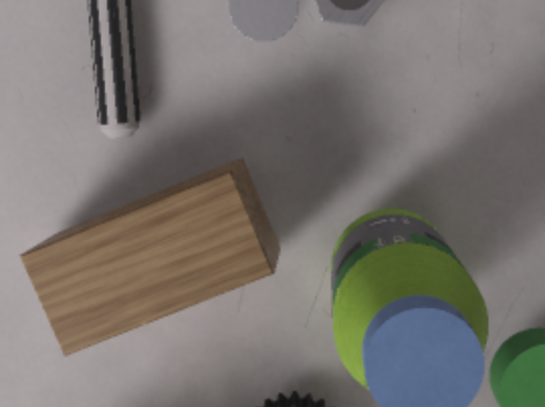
Weighing the point at (348, 403) against the block at (154, 256) for camera distance, the nearer is the block at (154, 256).
Weighing the coin at (263, 7) against the bottle at (408, 317) for camera distance, the nearer is the bottle.
The point at (51, 305) lies at roughly 30.9 centimetres from the camera.
